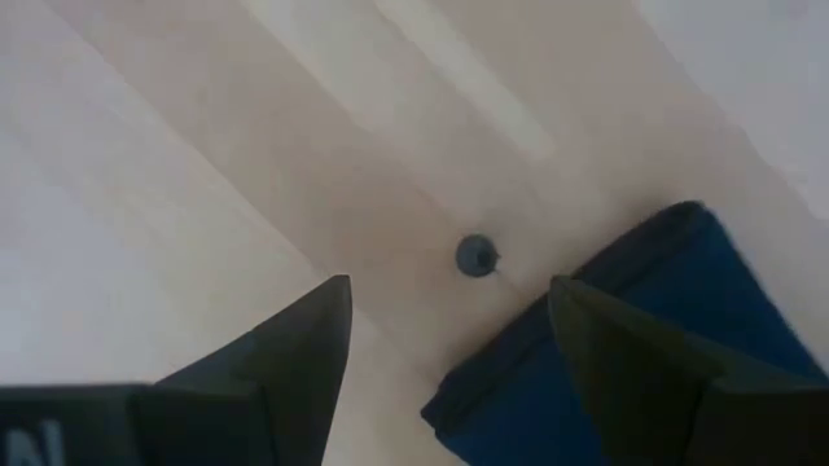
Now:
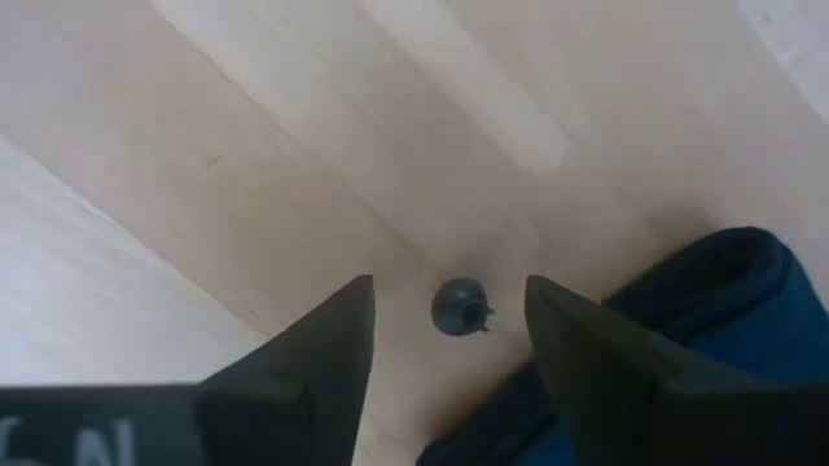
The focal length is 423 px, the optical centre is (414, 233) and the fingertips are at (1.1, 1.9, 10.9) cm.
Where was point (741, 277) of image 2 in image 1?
[674, 233]
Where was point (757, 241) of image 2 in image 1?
[689, 208]
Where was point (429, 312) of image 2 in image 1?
[453, 258]
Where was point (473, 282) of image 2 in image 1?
[486, 238]
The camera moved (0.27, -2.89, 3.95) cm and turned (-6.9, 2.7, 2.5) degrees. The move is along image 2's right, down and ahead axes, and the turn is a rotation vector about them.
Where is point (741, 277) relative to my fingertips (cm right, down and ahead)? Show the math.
Same point in image 1: (674, 233)
Lens distortion: small
With the camera's turn undone = (674, 233) rotated by (6.9, -2.7, -2.5) degrees = (648, 172)
Shift in y = 172 - 277 = -105 px
Pixels from centre = 172 - 233 = -61 px
Depth = (focal length * move down - pixels from centre * move ahead) / shift = (423 * (-2.89) - (-61) * 3.95) / (-105) = (-1222.47 - (-240.95)) / (-105) = -981.52 / (-105) = 9.3 cm
Right of the camera = (x - centre x) * depth / focal length = (741 - 414) * 9.3 / 423 = 7.2 cm
Down from the camera = (y - centre y) * depth / focal length = (277 - 233) * 9.3 / 423 = 1.0 cm
From the fingertips = (right, down, depth) - fingertips = (7.2, 1.0, 9.3) - (1.1, 1.9, 10.9) = (6.1, -0.9, -1.6) cm
Would closing now pinch that exact spot? no
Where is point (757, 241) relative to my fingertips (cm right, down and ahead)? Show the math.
Same point in image 1: (689, 208)
Lens distortion: small
With the camera's turn undone = (689, 208) rotated by (6.9, -2.7, -2.5) degrees = (663, 146)
Shift in y = 146 - 241 = -95 px
Pixels from centre = 146 - 233 = -87 px
Depth = (focal length * move down - pixels from centre * move ahead) / shift = (423 * (-2.89) - (-87) * 3.95) / (-95) = (-1222.47 - (-343.65)) / (-95) = -878.82 / (-95) = 9.3 cm
Right of the camera = (x - centre x) * depth / focal length = (757 - 414) * 9.3 / 423 = 7.5 cm
Down from the camera = (y - centre y) * depth / focal length = (241 - 233) * 9.3 / 423 = 0.2 cm
From the fingertips = (right, down, depth) - fingertips = (7.5, 0.2, 9.3) - (1.1, 1.9, 10.9) = (6.4, -1.7, -1.6) cm
Would closing now pinch that exact spot? no
